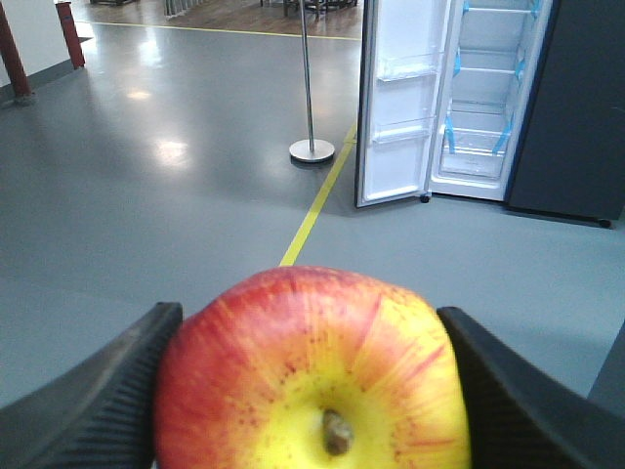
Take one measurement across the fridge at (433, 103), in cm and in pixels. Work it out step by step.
True size ~ 73.4 cm
Opposite edges: (359, 103), (527, 103)
Size in the image = 527 - 359 = 168 px
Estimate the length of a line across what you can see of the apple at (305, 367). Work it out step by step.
True size ~ 6.3 cm
Opposite edges: (159, 367), (456, 367)
Size in the image = 456 - 159 = 297 px
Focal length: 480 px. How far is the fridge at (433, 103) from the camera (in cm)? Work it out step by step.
Depth = focal length * true size / size in the image = 480 * 73.4 / 168 = 209.7 cm
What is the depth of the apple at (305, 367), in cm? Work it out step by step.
Depth = focal length * true size / size in the image = 480 * 6.3 / 297 = 10.2 cm
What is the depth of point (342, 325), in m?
0.099
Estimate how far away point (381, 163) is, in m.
2.176
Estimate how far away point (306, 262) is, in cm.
201.6
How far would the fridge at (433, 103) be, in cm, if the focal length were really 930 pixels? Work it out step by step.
Depth = focal length * true size / size in the image = 930 * 73.4 / 168 = 406.3 cm
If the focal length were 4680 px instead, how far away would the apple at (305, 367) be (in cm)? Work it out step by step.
Depth = focal length * true size / size in the image = 4680 * 6.3 / 297 = 99.3 cm
